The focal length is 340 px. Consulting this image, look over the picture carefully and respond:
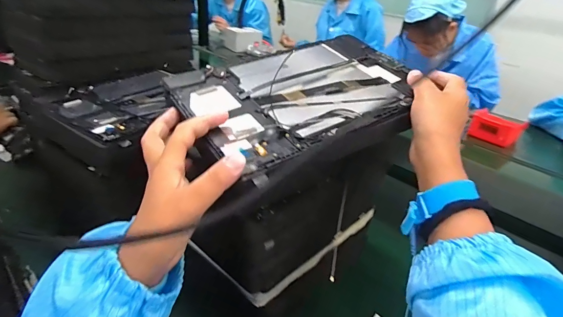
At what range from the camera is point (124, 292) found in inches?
8.58

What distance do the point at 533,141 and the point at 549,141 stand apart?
0.155ft

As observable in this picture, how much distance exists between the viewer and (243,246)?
0.324 meters

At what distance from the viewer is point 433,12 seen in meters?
1.181

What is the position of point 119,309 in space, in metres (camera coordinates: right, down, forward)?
(-0.103, 0.096, 0.217)

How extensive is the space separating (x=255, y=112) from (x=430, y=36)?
1164 mm

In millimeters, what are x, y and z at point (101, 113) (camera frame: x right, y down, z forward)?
(-214, -53, 404)

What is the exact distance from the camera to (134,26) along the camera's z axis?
1.722ft

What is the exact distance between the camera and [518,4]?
181.5cm

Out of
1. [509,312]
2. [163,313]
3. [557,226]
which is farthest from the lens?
[557,226]

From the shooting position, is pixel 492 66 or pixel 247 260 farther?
pixel 492 66

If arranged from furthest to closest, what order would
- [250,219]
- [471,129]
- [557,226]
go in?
1. [557,226]
2. [471,129]
3. [250,219]

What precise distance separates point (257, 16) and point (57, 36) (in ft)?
5.648

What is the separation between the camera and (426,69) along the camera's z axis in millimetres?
1357

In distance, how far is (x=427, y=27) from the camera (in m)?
1.219

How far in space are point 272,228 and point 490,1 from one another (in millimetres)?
2167

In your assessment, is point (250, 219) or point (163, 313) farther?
point (250, 219)

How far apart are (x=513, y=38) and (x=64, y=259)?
2319 mm

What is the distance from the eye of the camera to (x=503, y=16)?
187.2cm

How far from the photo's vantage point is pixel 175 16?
1.865ft

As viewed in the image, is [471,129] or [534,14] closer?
[471,129]

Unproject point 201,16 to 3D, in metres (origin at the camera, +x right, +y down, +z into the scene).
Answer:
(-0.392, -0.690, 1.658)

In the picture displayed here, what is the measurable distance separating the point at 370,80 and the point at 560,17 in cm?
196.0
